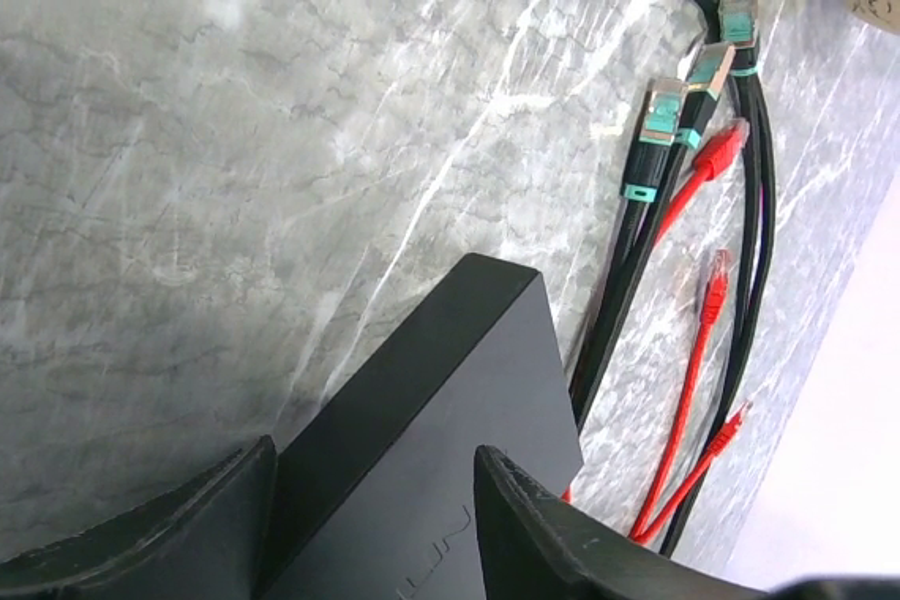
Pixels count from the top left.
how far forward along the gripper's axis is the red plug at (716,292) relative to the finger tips 17.2 centimetres.
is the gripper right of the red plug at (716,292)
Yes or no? No.
